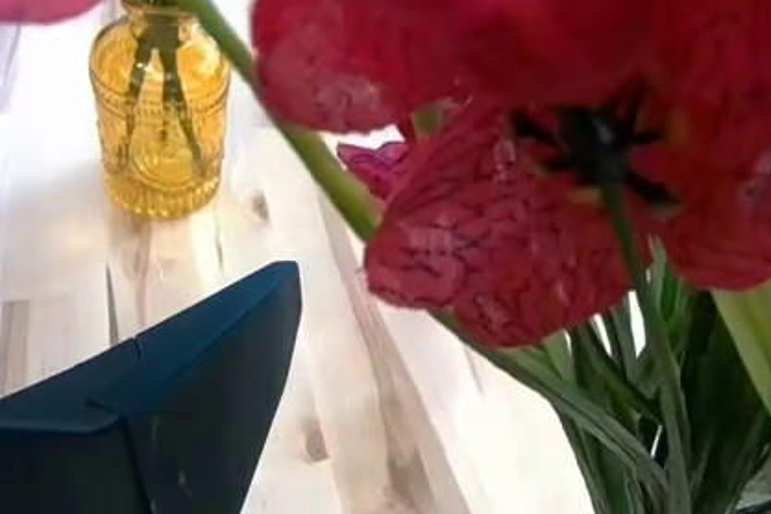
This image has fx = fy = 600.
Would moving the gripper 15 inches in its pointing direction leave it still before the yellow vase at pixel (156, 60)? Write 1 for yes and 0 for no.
0
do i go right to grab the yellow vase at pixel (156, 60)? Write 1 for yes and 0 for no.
0
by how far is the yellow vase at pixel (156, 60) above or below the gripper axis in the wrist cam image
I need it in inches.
up by 0.6
